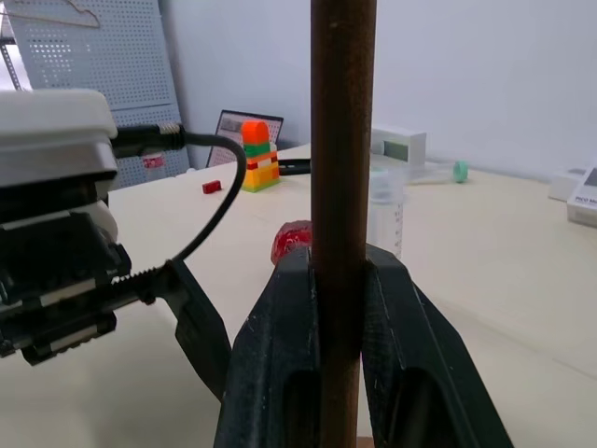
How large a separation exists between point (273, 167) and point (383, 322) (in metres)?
0.58

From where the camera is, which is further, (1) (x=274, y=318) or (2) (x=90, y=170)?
(2) (x=90, y=170)

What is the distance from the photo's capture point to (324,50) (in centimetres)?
6.9

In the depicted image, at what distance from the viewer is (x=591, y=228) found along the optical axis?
42.6cm

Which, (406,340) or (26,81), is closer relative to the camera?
(406,340)

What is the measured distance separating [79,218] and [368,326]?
0.12m

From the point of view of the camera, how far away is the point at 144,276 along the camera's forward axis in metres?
0.18

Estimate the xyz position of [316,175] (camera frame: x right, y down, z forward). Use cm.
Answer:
(0.5, -1.0, 7.6)

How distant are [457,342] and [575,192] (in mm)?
469

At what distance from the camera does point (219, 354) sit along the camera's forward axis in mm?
150

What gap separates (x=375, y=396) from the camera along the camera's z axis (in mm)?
68

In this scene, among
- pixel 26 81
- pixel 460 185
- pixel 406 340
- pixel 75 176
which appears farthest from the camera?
pixel 26 81

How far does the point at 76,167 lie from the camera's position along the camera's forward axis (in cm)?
11.8

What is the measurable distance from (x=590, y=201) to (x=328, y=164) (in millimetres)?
464

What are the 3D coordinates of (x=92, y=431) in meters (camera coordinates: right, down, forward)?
(-0.120, 0.124, 0.217)

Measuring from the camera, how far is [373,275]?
0.08 m

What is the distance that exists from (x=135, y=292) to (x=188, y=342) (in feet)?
0.12

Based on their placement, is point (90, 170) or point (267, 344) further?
point (90, 170)

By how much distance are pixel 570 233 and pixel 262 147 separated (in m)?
0.44

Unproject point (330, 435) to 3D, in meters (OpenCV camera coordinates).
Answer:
(0.009, 0.053, 0.092)

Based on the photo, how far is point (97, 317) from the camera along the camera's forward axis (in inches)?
6.36

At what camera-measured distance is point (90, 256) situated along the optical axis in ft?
0.45

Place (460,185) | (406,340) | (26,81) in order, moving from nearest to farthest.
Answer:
(406,340) < (460,185) < (26,81)
